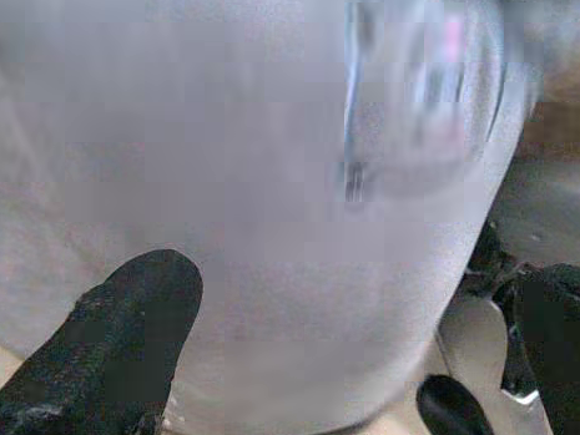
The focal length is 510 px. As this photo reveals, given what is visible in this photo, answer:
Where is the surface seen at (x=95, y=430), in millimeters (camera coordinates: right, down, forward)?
(-24, 27, 63)

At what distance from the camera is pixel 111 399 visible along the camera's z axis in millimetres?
66

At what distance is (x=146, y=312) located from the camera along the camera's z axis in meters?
0.076

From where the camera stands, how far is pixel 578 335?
7.8 cm

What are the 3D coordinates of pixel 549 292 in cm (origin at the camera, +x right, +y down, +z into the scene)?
(4.6, 1.3, 8.7)

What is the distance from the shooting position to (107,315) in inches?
2.83

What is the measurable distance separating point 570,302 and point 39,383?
79mm

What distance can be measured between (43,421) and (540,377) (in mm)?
80

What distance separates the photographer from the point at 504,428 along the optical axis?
50.3cm

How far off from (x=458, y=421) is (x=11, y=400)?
56.7cm

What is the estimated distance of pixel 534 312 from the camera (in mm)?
90

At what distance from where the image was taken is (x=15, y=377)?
0.206ft

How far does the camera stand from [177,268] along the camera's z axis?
9.5cm
